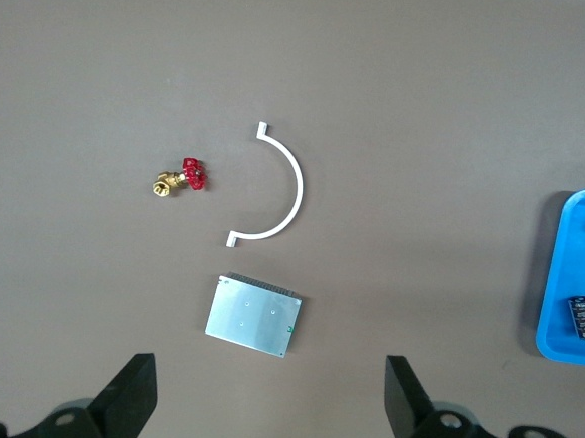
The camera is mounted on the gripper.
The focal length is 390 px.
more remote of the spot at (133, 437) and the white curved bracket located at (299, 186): white curved bracket located at (299, 186)
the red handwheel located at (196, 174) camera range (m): 0.584
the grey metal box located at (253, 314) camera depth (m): 0.596
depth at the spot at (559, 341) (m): 0.595
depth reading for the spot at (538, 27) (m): 0.571
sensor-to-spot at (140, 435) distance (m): 0.662
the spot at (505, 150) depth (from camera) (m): 0.587
